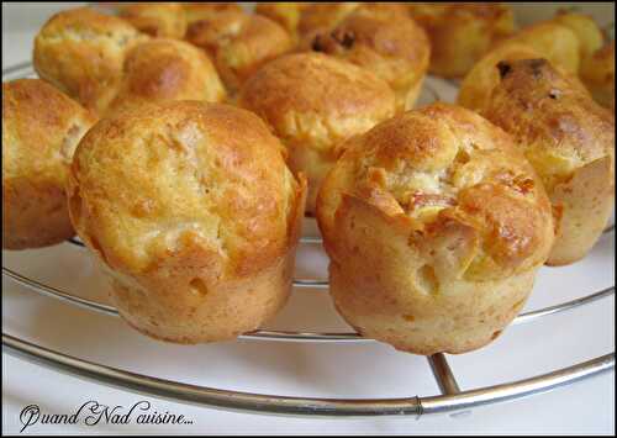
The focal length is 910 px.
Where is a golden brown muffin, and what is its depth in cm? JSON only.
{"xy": [433, 230], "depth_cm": 18.4}
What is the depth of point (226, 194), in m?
0.19
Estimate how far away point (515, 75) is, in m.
0.24
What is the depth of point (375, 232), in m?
0.19
